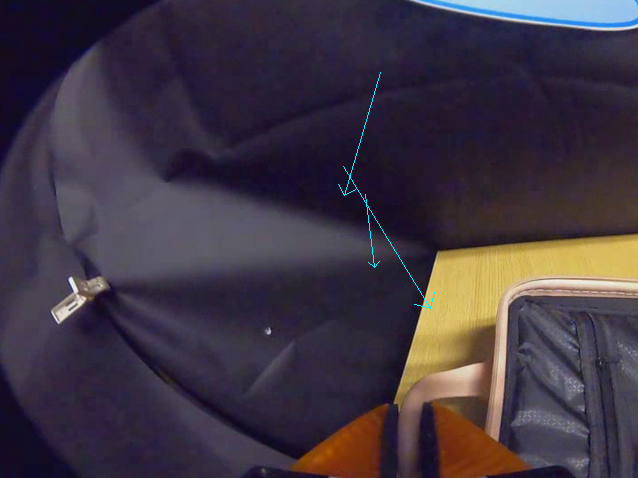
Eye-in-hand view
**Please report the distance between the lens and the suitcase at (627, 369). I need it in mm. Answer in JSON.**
{"estimate_mm": 89}

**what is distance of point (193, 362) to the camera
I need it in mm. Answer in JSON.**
{"estimate_mm": 336}

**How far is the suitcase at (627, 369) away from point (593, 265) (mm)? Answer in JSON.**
{"estimate_mm": 212}

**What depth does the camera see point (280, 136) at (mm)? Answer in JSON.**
{"estimate_mm": 289}

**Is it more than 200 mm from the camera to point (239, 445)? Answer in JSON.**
{"estimate": true}

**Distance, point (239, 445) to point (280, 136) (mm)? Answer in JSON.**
{"estimate_mm": 459}

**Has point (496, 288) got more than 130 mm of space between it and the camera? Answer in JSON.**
{"estimate": true}

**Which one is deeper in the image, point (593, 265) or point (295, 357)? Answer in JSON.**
{"estimate": "point (295, 357)"}

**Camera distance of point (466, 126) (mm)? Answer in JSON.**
{"estimate_mm": 228}

